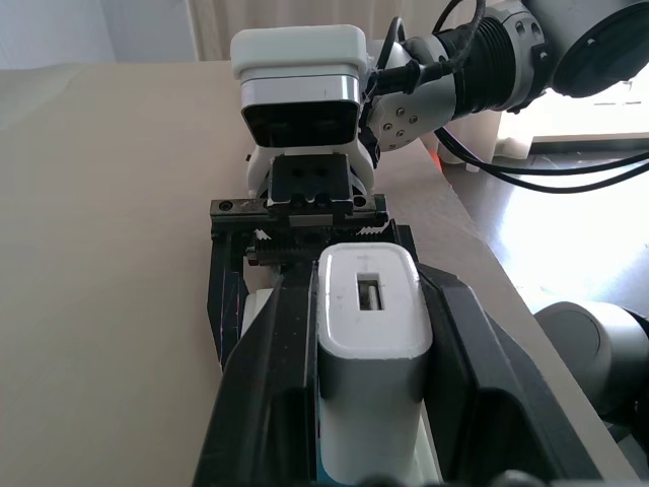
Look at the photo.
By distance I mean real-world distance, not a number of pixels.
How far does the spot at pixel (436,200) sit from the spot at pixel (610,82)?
0.133 metres

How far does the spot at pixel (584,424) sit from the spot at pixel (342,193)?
0.130 metres

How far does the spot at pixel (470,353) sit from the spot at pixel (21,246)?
0.275 metres

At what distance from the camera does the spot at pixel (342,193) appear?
0.172 metres

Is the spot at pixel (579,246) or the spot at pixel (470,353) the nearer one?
the spot at pixel (470,353)

